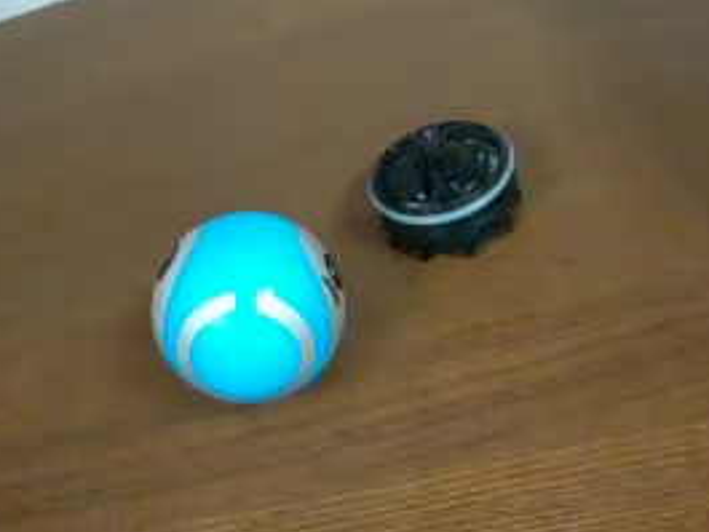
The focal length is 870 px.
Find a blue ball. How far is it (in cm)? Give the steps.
Location: (247, 308)
Endpoints: (153, 307), (343, 307)
Size in the image = 343 - 153 = 190 px
Physical size ≈ 5.7 cm
Distance from the camera = focal length × physical size / size in the image = 870 × 5.7 / 190 = 26.1 cm
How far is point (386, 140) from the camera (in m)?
0.37
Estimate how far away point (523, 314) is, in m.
0.28
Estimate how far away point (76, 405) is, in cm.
31.3
